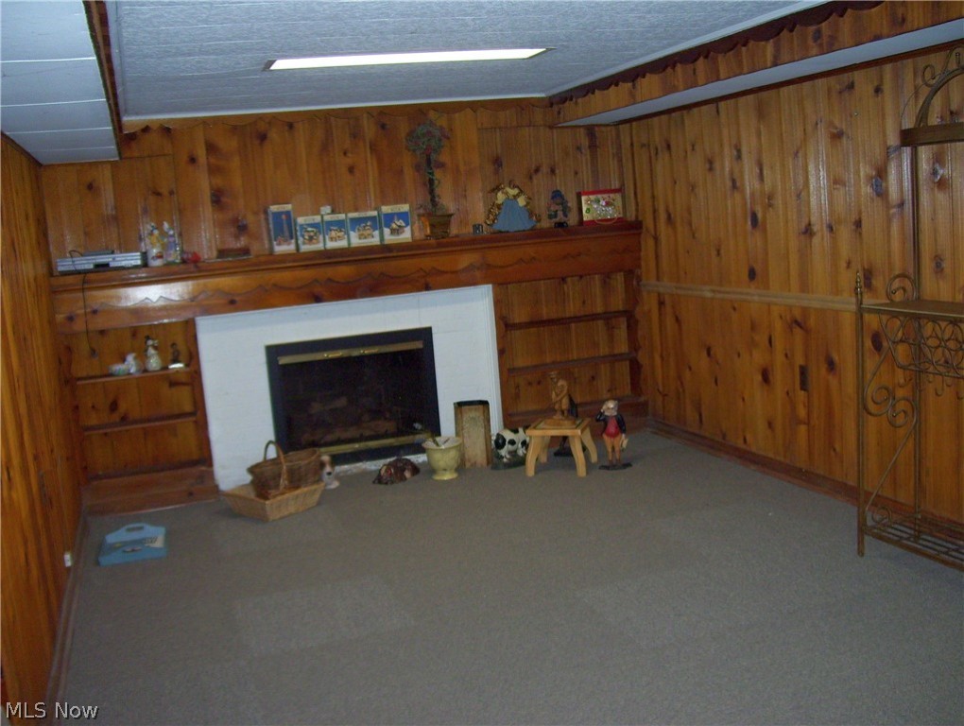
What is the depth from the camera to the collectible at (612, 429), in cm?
574.2
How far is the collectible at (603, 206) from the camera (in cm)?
650.3
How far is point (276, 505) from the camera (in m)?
5.323
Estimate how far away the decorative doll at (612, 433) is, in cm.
574.2
